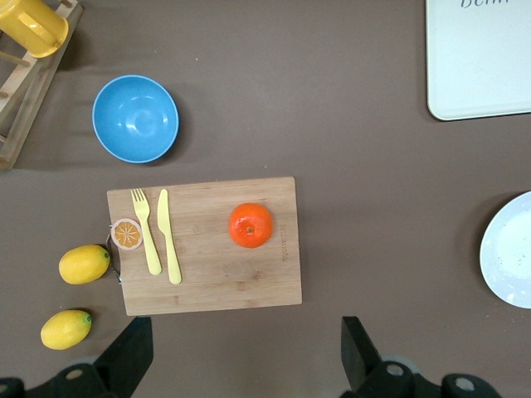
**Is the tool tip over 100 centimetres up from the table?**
Nope

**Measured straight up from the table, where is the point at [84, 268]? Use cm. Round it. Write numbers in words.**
Five centimetres

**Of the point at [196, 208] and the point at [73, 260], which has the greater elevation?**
The point at [73, 260]

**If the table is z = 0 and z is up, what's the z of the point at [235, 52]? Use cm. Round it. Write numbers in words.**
Zero centimetres

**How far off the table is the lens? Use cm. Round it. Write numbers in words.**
Fifty-seven centimetres

